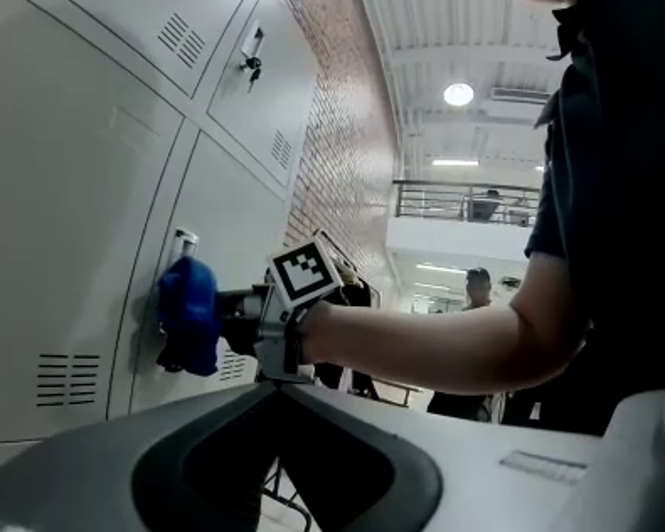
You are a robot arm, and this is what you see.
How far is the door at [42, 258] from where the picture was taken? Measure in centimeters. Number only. 13.7
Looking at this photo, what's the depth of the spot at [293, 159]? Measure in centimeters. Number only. 60.7
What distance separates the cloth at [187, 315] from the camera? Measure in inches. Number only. 9.3
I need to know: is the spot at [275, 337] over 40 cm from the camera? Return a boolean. False
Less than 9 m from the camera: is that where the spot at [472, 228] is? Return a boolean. True
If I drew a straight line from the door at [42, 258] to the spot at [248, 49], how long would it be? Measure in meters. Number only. 0.470
